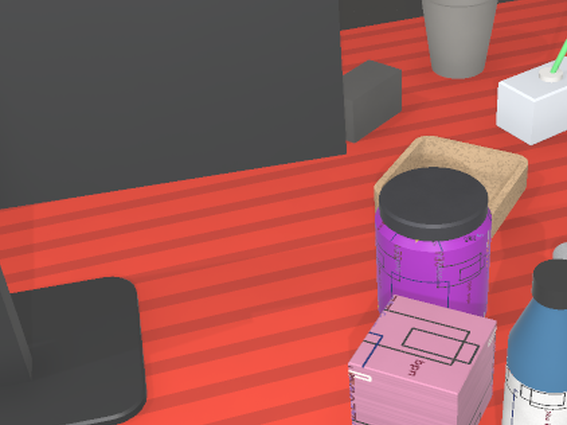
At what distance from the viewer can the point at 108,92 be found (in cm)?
65.3

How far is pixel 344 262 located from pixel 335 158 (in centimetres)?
17.3

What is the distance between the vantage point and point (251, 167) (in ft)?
2.302

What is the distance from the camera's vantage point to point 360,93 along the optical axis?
990mm

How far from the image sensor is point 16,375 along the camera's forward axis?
73.4cm

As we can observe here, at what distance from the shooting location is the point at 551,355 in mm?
547

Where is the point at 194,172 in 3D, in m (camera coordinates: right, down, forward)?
(-0.062, -0.027, 0.696)

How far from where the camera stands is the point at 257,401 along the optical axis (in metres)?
0.713

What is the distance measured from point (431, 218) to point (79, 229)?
1.210 feet

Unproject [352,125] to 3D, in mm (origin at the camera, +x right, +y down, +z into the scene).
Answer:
(70, -87, 994)

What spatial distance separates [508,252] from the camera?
2.736ft

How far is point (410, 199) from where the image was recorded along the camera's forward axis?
2.345 feet

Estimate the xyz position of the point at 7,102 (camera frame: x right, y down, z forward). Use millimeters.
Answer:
(-175, -69, 646)

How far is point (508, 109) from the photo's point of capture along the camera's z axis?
3.222 ft
